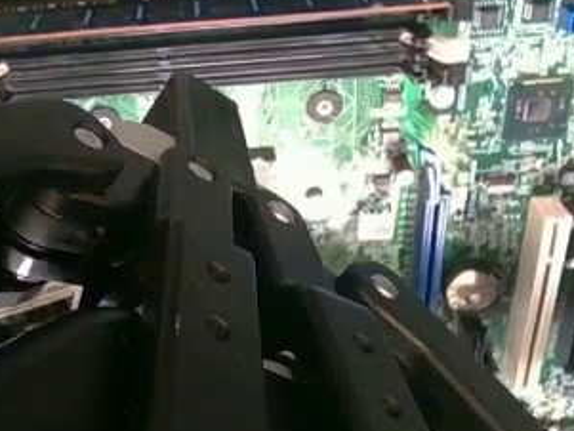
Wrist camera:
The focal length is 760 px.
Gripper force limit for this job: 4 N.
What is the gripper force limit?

The gripper force limit is 4 N.

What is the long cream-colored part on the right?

It is an expansion slot on the circuit board.

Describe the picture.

A black robotic hand reaches over a brightly lit green motherboard with long memory slots, a blue slot and a cream slot.

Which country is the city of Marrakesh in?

Morocco

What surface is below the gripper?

A green computer motherboard is below the gripper.

Based on this photo, what's the distance between the spot near (201, 0) and the surface at (445, 340) (centimetres)?

Estimated: 13.2 centimeters.

